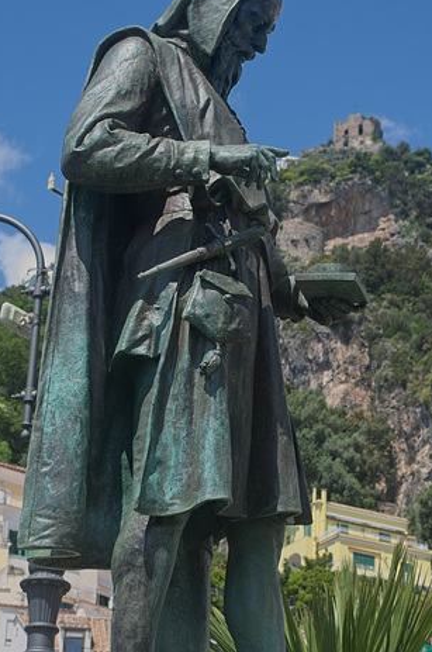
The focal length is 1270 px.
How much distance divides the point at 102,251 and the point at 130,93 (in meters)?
0.52

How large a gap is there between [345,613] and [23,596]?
4012 centimetres

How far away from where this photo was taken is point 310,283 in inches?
177

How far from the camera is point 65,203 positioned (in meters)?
4.11

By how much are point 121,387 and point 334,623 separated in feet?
18.5

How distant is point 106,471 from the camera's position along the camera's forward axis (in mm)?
3936

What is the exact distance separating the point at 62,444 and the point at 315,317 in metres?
1.18

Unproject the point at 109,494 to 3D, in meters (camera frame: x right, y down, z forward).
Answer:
(-0.33, 0.52, 3.92)

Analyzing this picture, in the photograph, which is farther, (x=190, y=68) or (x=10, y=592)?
(x=10, y=592)

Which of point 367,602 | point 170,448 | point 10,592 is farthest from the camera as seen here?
point 10,592

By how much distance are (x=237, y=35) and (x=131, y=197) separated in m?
0.69

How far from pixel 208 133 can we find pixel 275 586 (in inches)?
58.8

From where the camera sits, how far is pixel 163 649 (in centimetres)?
389

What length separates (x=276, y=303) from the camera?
4.58 meters

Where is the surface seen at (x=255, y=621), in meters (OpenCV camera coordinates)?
(0.12, 0.90, 3.86)

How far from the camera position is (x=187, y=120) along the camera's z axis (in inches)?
166

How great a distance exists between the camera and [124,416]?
4.00m

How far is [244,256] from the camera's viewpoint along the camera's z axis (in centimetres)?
418

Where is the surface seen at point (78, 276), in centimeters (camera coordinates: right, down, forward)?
(-43, -15, 400)

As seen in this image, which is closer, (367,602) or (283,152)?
(283,152)

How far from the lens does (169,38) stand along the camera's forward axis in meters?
4.44

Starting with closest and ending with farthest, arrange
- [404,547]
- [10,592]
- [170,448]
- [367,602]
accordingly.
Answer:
1. [170,448]
2. [367,602]
3. [404,547]
4. [10,592]

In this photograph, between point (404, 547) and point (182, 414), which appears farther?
point (404, 547)
